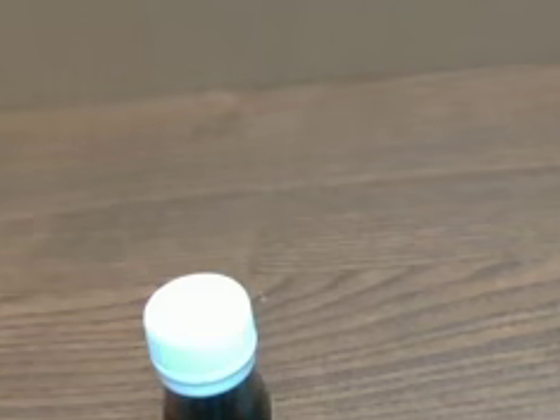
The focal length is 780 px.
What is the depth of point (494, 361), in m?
0.334
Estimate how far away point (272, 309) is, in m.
0.380
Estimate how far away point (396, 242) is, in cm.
41.7
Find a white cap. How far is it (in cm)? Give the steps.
Pixel: (201, 330)
Opposite edges: (189, 275), (213, 394)
Apparent span = √((213 − 189)² + (394 − 275)²) = 121 px
True span ≈ 3.4 cm
Distance = focal length × true span / apparent span = 780 × 3.4 / 121 = 21.9 cm
